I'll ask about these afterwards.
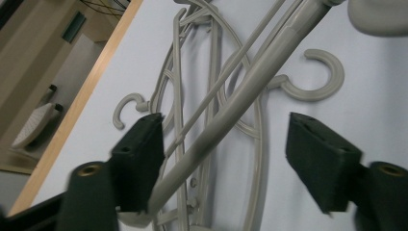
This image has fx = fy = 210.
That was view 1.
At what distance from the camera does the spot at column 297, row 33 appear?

Measured from the camera, the spot at column 297, row 33 is 0.086 m away.

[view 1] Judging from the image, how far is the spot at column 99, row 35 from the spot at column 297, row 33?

Between the spot at column 99, row 35 and the spot at column 297, row 33, the distance is 2.029 m.

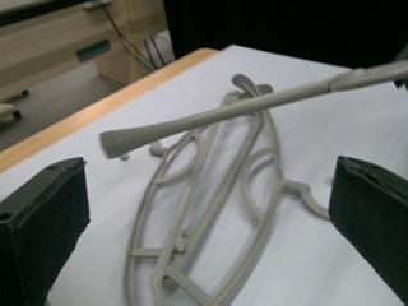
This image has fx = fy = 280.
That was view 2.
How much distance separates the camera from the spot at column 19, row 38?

The picture puts the spot at column 19, row 38 at a depth of 1.182 m.

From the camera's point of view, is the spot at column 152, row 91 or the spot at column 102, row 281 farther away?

Of the spot at column 102, row 281 and the spot at column 152, row 91, the one sitting further away is the spot at column 152, row 91.

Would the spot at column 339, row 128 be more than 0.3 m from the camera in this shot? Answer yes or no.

yes

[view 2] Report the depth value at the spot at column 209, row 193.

The spot at column 209, row 193 appears at a camera distance of 0.345 m.

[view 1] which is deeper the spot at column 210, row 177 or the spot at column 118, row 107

Of the spot at column 210, row 177 and the spot at column 118, row 107, the one sitting further away is the spot at column 118, row 107.

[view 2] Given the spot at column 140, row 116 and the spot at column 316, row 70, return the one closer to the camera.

Looking at the spot at column 140, row 116 and the spot at column 316, row 70, what sits nearer the lens is the spot at column 140, row 116.

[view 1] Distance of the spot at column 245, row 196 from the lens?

The distance from the camera to the spot at column 245, row 196 comes out to 0.205 m.

